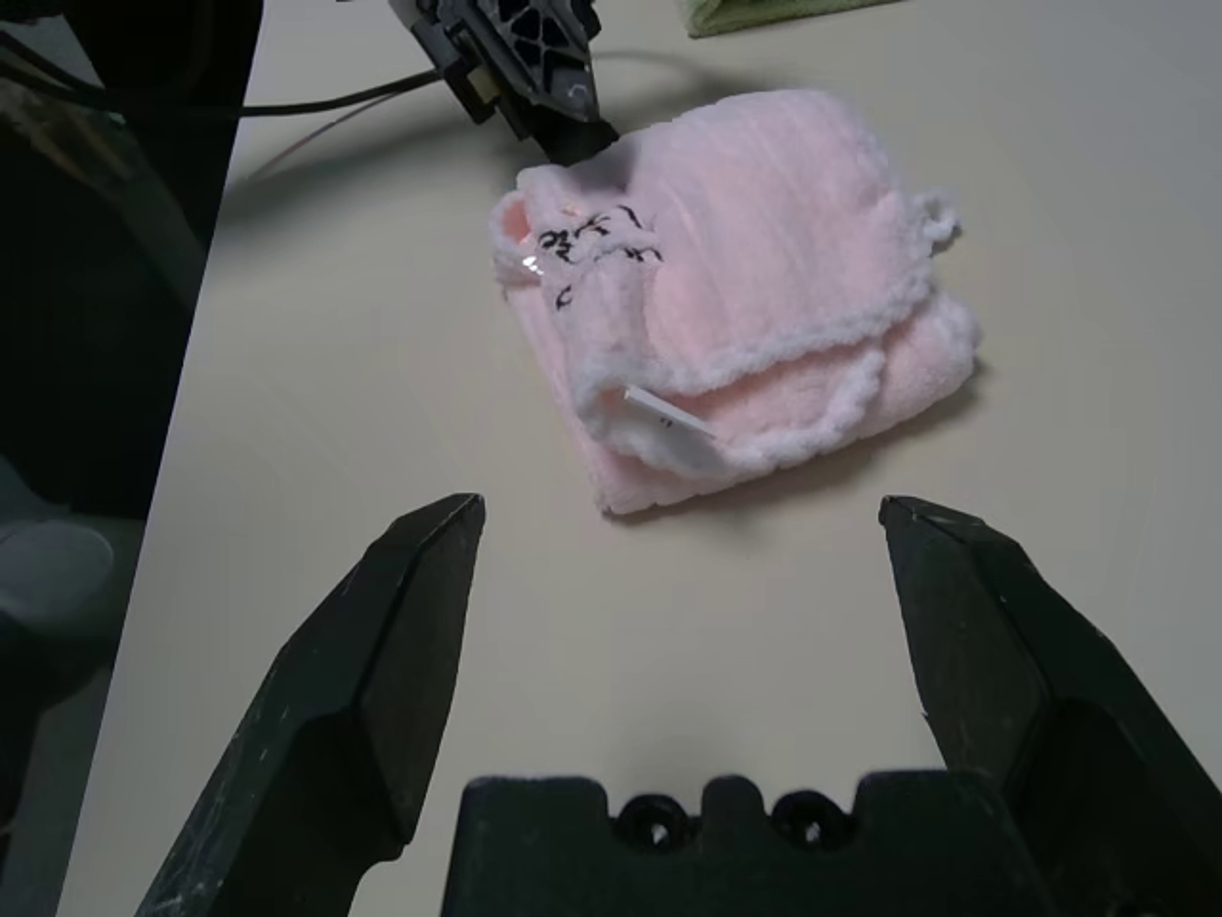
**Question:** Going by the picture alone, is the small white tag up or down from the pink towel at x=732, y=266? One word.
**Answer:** Down

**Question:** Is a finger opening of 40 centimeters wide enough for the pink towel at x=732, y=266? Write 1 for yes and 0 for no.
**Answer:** 1

